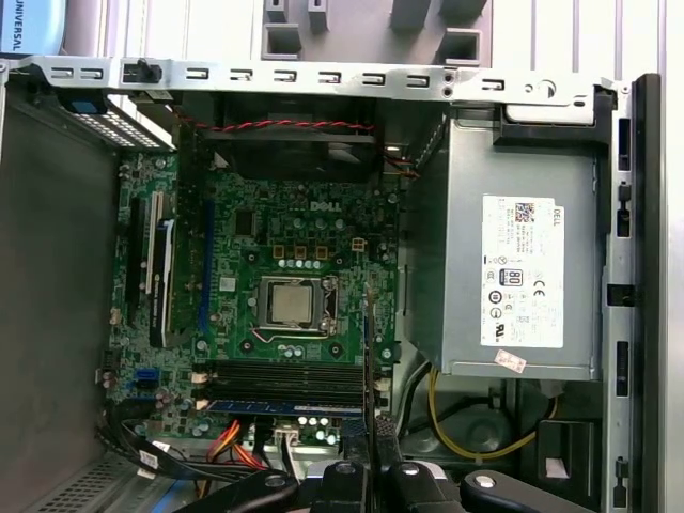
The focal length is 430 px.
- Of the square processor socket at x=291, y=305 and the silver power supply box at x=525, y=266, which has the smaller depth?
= silver power supply box
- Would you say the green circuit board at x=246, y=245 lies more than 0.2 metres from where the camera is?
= yes
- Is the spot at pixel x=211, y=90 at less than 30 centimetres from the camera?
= yes
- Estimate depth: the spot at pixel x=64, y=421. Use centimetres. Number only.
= 31.2
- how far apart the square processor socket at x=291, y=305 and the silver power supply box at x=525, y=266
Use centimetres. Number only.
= 19.5
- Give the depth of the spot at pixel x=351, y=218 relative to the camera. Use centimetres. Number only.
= 36.3
